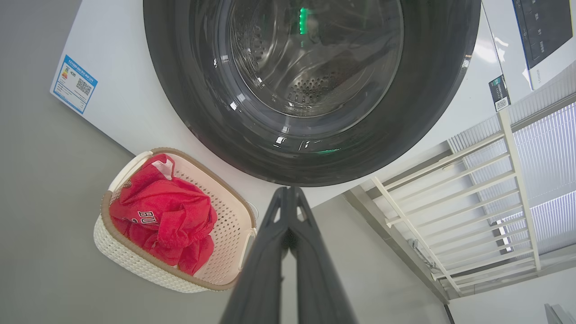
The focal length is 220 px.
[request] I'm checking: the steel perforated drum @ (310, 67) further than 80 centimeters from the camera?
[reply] no
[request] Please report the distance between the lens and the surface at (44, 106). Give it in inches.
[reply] Estimated at 17.1 inches.
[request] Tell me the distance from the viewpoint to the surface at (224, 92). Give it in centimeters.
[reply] About 39.5 centimeters.
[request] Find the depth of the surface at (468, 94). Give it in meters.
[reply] Approximately 0.373 meters.
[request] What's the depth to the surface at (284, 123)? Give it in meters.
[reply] Its depth is about 0.452 meters.
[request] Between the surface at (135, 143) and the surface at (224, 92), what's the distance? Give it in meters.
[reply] Best guess: 0.265 meters.
